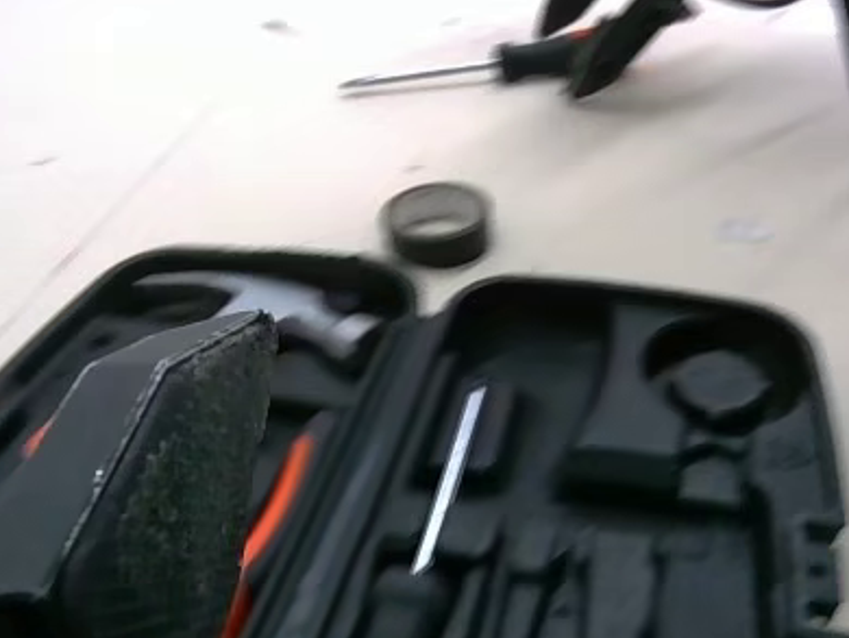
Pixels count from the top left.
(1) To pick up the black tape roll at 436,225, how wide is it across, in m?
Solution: About 0.048 metres.
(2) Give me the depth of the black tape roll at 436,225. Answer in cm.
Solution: About 39.2 centimetres.
